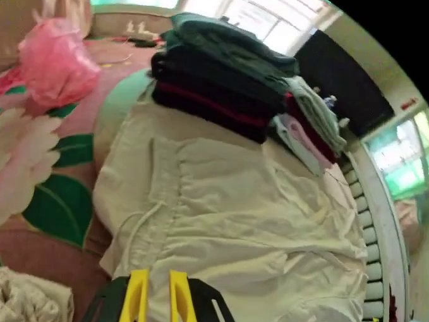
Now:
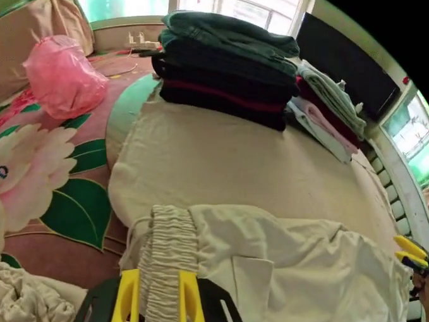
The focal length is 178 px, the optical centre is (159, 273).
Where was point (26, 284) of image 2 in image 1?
[14, 285]
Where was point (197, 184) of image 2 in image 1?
[178, 193]
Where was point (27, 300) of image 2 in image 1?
[17, 301]
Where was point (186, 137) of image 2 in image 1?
[171, 144]
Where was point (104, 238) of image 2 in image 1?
[86, 237]
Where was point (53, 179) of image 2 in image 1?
[35, 172]
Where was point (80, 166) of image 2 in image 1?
[64, 161]
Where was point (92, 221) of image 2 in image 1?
[74, 219]
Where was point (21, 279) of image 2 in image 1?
[8, 280]
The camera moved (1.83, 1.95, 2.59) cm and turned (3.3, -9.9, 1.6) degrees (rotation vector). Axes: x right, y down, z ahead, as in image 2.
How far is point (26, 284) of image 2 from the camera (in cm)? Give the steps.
Same point in image 1: (14, 285)
Lens distortion: too large to triangulate
Estimated depth ≈ 21.3 cm
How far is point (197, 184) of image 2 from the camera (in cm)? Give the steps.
Same point in image 1: (178, 193)
Lens distortion: too large to triangulate
Estimated depth ≈ 26.2 cm
